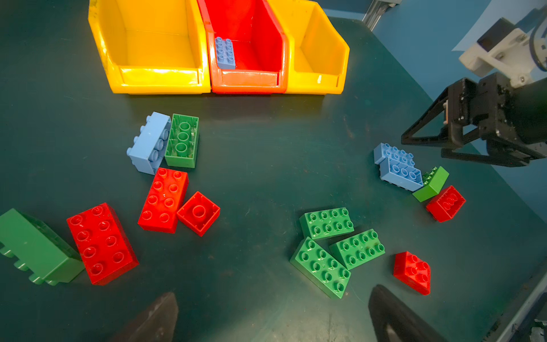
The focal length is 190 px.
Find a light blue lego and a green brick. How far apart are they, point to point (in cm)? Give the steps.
Light blue lego: at (147, 152), depth ≈ 20.5 cm
Green brick: at (312, 260), depth ≈ 21.6 cm
Difference in the image plane ≈ 21.2 cm
Depth difference = 21.6 − 20.5 = 1.1 cm
Distance = √(difference in the image plane² + depth difference²) = √(21.2² + 1.1²) = 21.2 cm
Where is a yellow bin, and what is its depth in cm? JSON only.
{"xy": [151, 42], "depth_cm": 31.5}
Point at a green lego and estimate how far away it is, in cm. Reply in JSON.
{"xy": [57, 264], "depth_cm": 14.9}
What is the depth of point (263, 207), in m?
0.247
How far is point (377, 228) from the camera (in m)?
0.281
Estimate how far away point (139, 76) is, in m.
0.233
